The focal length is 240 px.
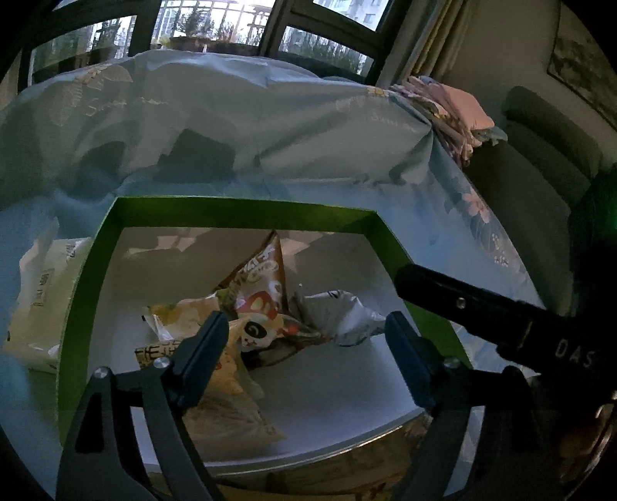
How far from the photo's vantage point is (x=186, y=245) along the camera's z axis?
19.0 centimetres

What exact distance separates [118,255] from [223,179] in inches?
8.25

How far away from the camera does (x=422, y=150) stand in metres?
0.544

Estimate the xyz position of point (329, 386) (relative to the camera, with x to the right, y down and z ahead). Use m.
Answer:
(0.017, 0.106, 0.165)

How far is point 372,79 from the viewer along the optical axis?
1.056 metres

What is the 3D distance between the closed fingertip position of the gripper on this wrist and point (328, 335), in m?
0.030

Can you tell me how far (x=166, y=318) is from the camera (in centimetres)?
13.9

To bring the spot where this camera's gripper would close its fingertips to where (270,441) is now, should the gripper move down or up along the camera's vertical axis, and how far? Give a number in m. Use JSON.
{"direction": "down", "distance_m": 0.077}

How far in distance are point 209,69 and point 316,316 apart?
410 millimetres

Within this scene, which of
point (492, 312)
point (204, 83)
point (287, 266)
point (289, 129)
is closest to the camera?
point (492, 312)

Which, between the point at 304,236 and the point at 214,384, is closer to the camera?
the point at 214,384

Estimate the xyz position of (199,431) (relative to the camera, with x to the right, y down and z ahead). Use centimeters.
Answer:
(-5.9, 9.8, 9.1)

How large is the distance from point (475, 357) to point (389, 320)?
0.755ft

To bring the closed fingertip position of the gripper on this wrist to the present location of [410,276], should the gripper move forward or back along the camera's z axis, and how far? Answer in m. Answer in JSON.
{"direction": "back", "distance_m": 0.026}

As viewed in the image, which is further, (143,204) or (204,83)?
(204,83)

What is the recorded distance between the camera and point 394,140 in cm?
50.0

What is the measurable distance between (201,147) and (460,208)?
0.600 metres

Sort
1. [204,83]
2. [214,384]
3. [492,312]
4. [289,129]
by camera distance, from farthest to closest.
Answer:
1. [289,129]
2. [204,83]
3. [214,384]
4. [492,312]

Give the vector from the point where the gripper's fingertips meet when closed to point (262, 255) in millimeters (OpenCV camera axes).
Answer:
(-34, -33, 42)

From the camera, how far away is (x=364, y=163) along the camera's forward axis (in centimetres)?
47.7

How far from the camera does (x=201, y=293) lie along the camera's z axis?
18.0 cm

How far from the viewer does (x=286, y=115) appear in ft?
1.225

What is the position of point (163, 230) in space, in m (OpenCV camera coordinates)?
(-0.132, -0.020, 0.186)

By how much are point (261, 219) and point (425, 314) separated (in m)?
0.173

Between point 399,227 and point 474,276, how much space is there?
0.177m

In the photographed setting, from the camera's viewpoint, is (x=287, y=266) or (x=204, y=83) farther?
(x=204, y=83)

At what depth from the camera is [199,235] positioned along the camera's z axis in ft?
0.653
